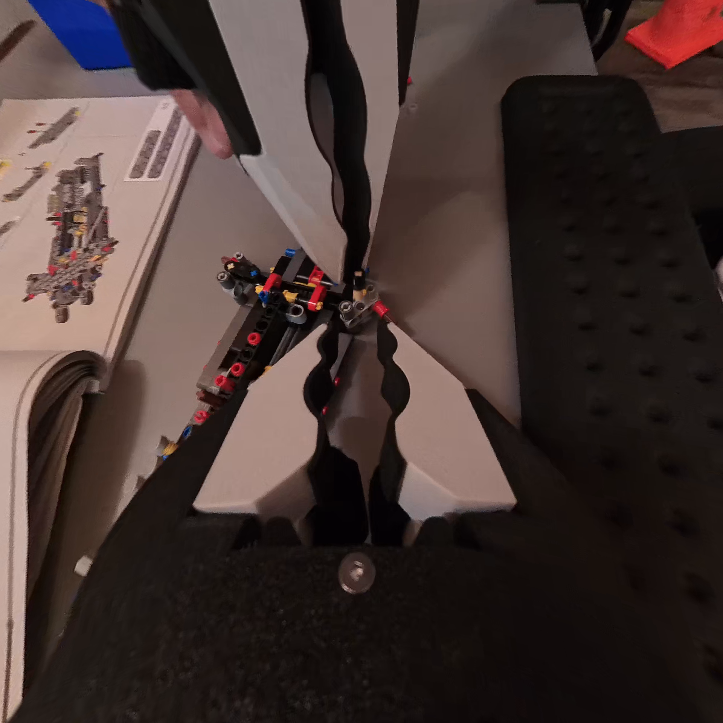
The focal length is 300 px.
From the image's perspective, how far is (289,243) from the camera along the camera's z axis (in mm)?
207

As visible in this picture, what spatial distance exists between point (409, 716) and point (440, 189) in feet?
0.821

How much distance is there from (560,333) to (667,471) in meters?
0.070

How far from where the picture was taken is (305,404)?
0.294 ft

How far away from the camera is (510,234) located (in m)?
0.194

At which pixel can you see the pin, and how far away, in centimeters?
(358, 280), 14.2 centimeters

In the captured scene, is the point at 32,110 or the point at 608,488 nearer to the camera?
the point at 608,488

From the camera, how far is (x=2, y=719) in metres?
0.116

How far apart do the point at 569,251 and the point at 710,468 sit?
11.7 cm

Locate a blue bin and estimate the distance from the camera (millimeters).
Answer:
(82, 39), 275 millimeters

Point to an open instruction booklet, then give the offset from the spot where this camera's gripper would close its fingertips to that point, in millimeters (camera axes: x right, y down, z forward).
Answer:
(78, 219), offset (-206, -89, 68)

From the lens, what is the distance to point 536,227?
178 mm

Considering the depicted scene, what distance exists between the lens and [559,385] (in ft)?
0.469

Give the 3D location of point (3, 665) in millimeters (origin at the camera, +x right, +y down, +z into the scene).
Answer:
(-141, 120, 120)

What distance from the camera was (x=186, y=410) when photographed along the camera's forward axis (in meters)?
0.167

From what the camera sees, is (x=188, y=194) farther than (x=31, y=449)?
Yes

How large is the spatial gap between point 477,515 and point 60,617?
7.53 inches

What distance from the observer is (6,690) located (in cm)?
11.8

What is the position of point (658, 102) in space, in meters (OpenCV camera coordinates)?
(1.244, -1.088, 1.273)

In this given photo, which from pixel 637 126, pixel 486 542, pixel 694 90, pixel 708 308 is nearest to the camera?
pixel 486 542
